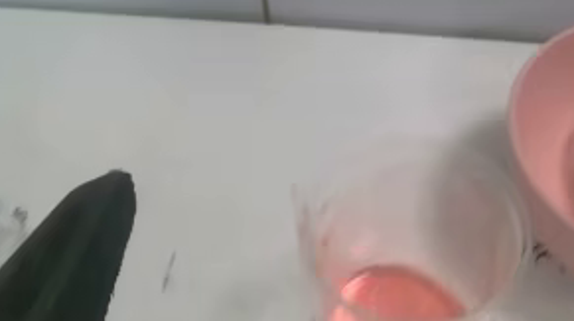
Operator: Find the distance between the spot at pixel (x=352, y=89) and the spot at pixel (x=200, y=38).
A) 11 centimetres
B) 24 centimetres
Robot: A)
Operator: Identify whichever of the spot at pixel (x=352, y=89) and the spot at pixel (x=563, y=276) lies farther from the camera.
A) the spot at pixel (x=563, y=276)
B) the spot at pixel (x=352, y=89)
Robot: B)
Operator: Between the spot at pixel (x=563, y=276) and the spot at pixel (x=519, y=38), how far is it?
A) 17 centimetres
B) 33 centimetres
C) 115 centimetres
D) 61 centimetres
Robot: A)
Operator: Calculate the distance from the spot at pixel (x=129, y=148) to the spot at pixel (x=198, y=2).
A) 8 centimetres
B) 12 centimetres
C) 19 centimetres
Robot: B)
Operator: What distance is the spot at pixel (x=523, y=192) from the camera at?
A) 29 centimetres
B) 10 centimetres
C) 6 centimetres
D) 17 centimetres
Robot: A)
Operator: Looking at this photo, what's the depth of the spot at pixel (x=200, y=38)?
A) 44 centimetres
B) 25 centimetres
Robot: A)
